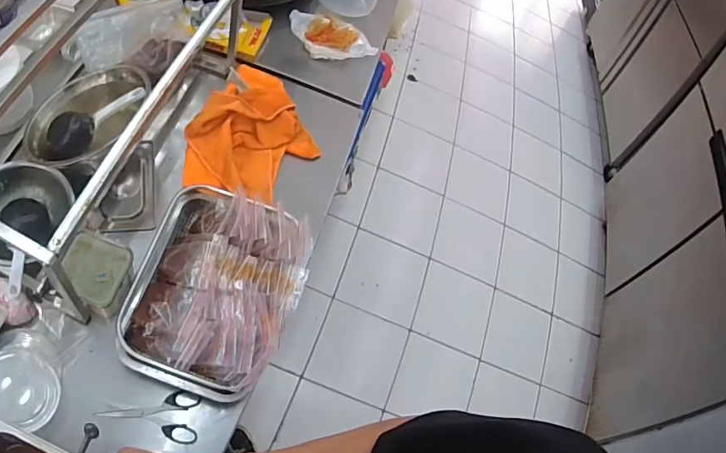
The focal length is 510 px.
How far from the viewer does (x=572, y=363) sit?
199.1 centimetres

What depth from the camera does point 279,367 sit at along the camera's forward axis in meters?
1.572

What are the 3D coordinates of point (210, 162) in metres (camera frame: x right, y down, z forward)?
(-0.260, -0.112, 0.846)

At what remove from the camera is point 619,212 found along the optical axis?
1.856 m

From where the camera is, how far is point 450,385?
1728 mm

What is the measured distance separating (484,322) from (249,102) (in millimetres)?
1359

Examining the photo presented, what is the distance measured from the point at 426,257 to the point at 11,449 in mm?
1644

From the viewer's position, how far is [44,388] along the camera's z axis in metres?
0.595

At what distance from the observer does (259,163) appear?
874 millimetres

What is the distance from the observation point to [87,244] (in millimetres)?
680

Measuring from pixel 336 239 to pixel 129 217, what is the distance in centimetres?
112.8

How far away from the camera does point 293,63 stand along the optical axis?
107.3 centimetres

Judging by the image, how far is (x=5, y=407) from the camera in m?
0.546

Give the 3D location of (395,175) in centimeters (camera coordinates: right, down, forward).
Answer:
(13.8, -20.4, 209.6)

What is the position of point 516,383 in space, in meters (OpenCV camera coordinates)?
(0.616, 0.575, 1.831)
